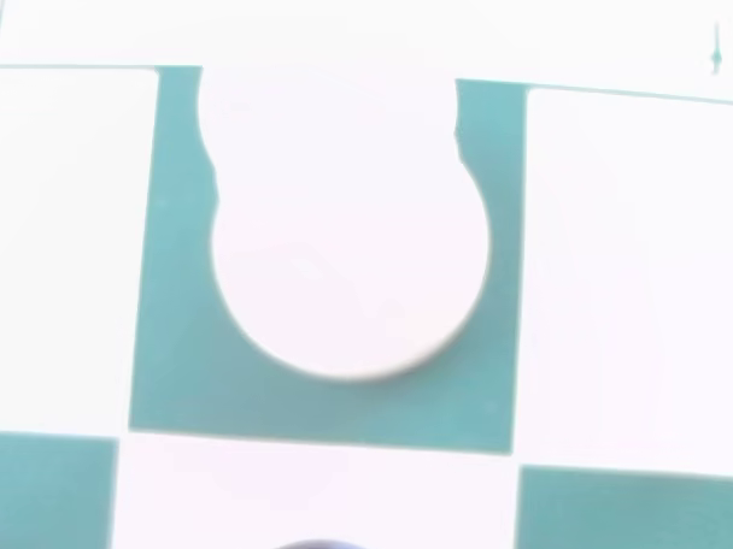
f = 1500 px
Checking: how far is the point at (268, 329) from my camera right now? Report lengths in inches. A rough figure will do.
6 in
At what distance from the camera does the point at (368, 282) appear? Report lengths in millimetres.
141 mm
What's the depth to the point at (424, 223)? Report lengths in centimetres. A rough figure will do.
14 cm
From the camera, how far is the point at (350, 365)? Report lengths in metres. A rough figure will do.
0.14 m
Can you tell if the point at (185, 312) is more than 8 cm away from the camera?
Yes
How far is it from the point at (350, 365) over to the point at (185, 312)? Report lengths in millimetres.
17 mm
